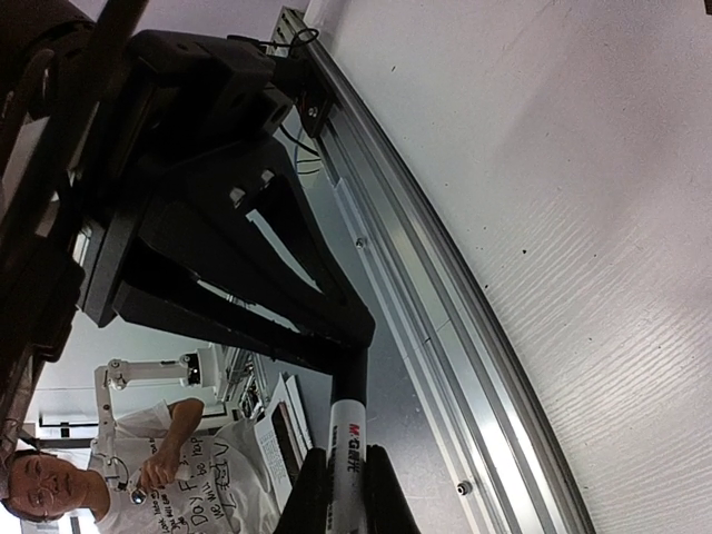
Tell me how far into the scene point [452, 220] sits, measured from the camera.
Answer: 290 mm
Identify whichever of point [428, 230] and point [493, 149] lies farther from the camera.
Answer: Point [428, 230]
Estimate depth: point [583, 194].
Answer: 191 mm
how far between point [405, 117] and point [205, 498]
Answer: 947 mm
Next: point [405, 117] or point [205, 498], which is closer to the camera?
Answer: Point [405, 117]
